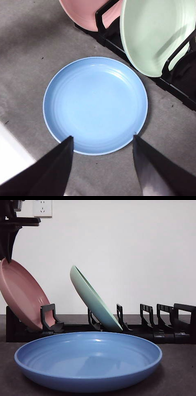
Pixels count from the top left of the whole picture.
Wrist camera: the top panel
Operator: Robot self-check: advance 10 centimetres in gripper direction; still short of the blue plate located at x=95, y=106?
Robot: yes
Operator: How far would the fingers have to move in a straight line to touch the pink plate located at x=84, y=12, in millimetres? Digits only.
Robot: 356
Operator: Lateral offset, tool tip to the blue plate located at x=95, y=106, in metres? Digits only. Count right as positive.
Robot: -0.014
